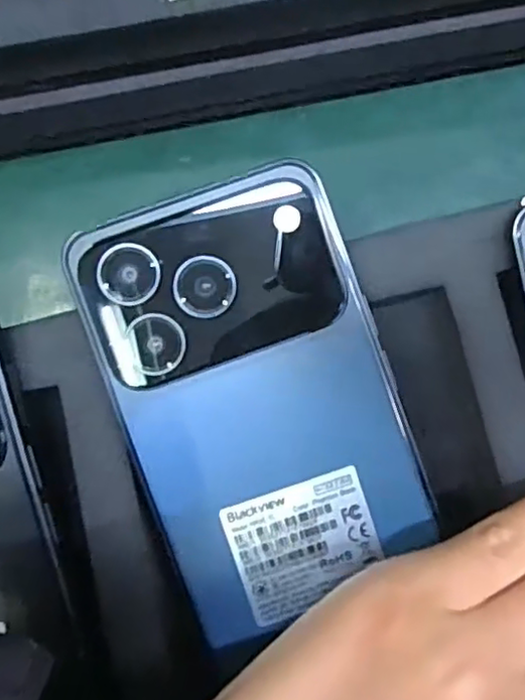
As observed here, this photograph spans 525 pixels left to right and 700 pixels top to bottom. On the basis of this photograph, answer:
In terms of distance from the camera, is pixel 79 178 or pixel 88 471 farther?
pixel 79 178

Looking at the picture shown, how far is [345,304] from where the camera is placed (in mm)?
179

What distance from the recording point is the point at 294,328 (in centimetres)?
18.1

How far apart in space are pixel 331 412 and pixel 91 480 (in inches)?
2.82

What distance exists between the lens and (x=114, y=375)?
189 mm

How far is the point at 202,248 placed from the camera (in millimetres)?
180

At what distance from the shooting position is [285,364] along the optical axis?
0.183 m

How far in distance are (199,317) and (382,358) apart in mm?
53

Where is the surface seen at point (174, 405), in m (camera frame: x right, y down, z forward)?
(-0.023, 0.014, 0.188)

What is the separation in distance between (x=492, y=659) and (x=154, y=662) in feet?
0.316

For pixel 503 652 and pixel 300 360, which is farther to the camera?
pixel 300 360

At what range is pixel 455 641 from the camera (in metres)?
0.137

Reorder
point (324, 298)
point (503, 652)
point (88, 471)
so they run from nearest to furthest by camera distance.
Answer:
point (503, 652) → point (324, 298) → point (88, 471)

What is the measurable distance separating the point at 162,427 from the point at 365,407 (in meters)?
0.057

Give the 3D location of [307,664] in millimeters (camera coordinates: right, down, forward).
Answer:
(10, 64, 142)

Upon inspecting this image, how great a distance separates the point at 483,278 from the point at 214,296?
0.260 ft

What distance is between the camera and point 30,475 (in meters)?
0.197

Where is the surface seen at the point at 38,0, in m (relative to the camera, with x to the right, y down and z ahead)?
(-0.069, -0.109, 0.198)

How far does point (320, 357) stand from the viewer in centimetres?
18.2

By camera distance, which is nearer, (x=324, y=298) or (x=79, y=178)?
(x=324, y=298)

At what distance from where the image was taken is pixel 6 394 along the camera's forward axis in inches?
7.67

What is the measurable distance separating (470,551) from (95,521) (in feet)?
0.345

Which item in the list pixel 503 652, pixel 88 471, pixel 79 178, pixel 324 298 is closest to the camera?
pixel 503 652
